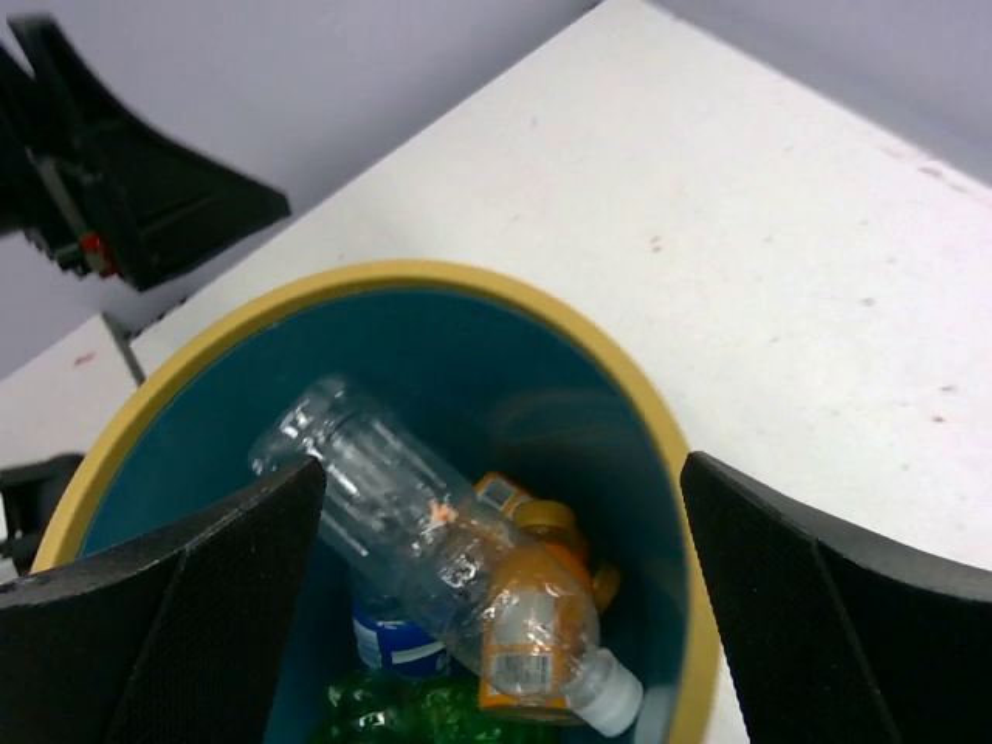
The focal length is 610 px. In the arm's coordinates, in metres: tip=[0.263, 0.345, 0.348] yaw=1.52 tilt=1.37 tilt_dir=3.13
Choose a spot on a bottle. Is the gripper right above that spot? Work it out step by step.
Bottle: at (507, 574)
Where the gripper would land: (581, 587)
Error right in the image ≈ -0.037 m
Error up in the image ≈ 0.005 m
Image right, in the arm's axes = (cos(yaw), sin(yaw)) = (cos(1.52), sin(1.52)) = (0.051, 0.999)
Image up, in the arm's axes = (-sin(yaw), cos(yaw)) = (-0.999, 0.051)
Move = error right · image right + error up · image up = -0.037 · (0.051, 0.999) + 0.005 · (-0.999, 0.051) = (-0.007, -0.037) m
New position = tip + move = (0.263, 0.345) + (-0.007, -0.037) = (0.256, 0.308) m
Distance to move = √((-0.007)² + (-0.037)²) = 0.038 m
Lined up (within 0.02 m)? 0.038 ≥ 0.02, so no
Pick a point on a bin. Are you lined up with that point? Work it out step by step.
Bin: at (493, 371)
Where the gripper would land: (581, 587)
Error right in the image ≈ -0.032 m
Error up in the image ≈ 0.093 m
Image right, in the arm's axes = (cos(yaw), sin(yaw)) = (cos(1.52), sin(1.52)) = (0.051, 0.999)
Image up, in the arm's axes = (-sin(yaw), cos(yaw)) = (-0.999, 0.051)
Move = error right · image right + error up · image up = -0.032 · (0.051, 0.999) + 0.093 · (-0.999, 0.051) = (-0.095, -0.027) m
New position = tip + move = (0.263, 0.345) + (-0.095, -0.027) = (0.168, 0.318) m
Distance to move = √((-0.095)² + (-0.027)²) = 0.099 m
Lined up (within 0.02 m)? 0.099 ≥ 0.02, so no
